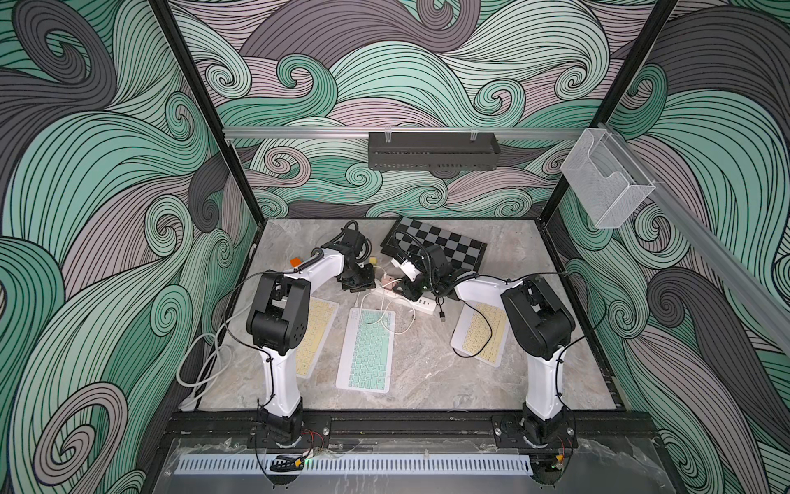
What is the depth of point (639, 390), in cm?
81.4
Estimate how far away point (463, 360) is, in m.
0.871
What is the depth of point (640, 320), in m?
0.815
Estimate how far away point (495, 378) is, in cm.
84.0
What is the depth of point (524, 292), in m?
0.582
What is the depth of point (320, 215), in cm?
126.3
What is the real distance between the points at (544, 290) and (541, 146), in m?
0.680
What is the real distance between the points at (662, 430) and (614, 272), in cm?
41.1
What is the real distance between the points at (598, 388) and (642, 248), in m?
0.401
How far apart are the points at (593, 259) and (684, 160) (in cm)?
38.6
